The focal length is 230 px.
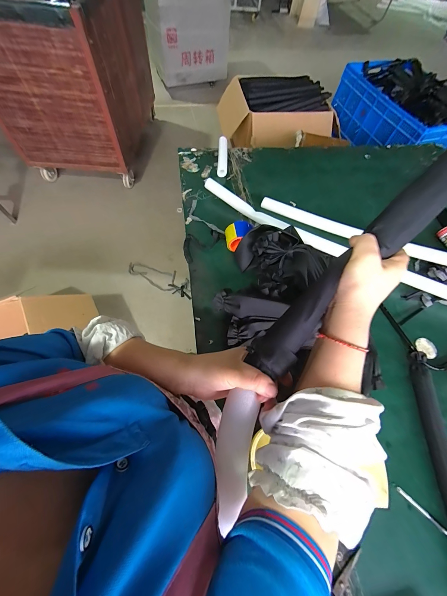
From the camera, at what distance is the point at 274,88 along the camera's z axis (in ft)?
6.412

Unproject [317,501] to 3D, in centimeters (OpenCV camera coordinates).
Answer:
(8.5, 18.4, 21.5)

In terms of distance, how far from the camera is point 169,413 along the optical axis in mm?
251

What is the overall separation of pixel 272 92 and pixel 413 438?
2.505 m

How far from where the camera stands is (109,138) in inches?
60.03

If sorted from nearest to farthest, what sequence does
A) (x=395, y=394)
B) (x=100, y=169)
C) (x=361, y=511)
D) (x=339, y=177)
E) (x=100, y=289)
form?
1. (x=361, y=511)
2. (x=395, y=394)
3. (x=339, y=177)
4. (x=100, y=289)
5. (x=100, y=169)

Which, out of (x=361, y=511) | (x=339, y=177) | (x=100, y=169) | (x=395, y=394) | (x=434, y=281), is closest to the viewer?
(x=361, y=511)

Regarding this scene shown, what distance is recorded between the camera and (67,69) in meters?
1.202

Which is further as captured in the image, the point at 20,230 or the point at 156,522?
the point at 20,230

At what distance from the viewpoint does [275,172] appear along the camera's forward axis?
109.3 cm

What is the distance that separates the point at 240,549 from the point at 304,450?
94mm

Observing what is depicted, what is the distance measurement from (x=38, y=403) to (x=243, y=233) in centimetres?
74.4

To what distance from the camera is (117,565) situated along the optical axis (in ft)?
0.461

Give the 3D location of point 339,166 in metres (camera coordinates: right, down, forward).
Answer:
(0.553, -0.639, 1.115)

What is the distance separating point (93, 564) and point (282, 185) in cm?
128.8

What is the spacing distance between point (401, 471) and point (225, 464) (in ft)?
2.029

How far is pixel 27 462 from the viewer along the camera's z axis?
5.75 inches

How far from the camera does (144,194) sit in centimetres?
197.2

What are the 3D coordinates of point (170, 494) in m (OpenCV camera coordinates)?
(-0.043, 0.154, 0.183)

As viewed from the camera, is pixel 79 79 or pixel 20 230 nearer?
pixel 79 79

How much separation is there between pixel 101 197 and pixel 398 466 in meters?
2.390

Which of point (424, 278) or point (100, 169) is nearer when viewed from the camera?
point (424, 278)

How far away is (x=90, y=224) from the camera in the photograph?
181.9cm
